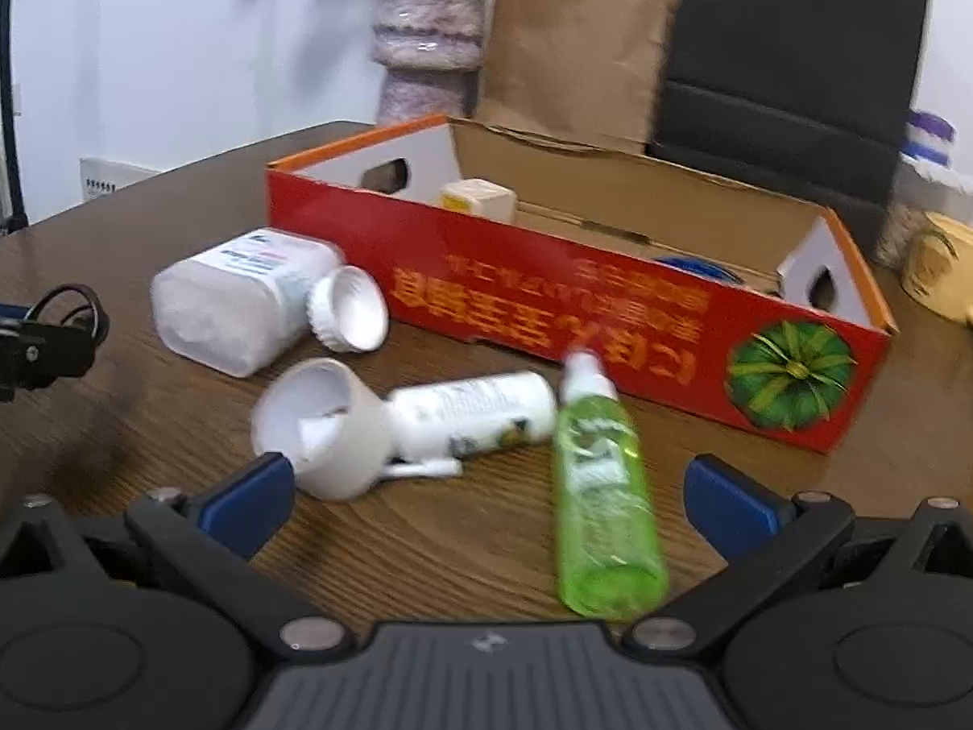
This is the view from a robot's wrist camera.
The real-world width of the green spray bottle is close to 31 millimeters.
The green spray bottle appears at a camera distance of 161 millimeters.
Of the yellow Butterbear mug and the white ridged cap @ (344, 304), the camera is farther from the yellow Butterbear mug.
The distance from the yellow Butterbear mug @ (957, 267) to the green spray bottle @ (612, 573) is 483 millimeters.
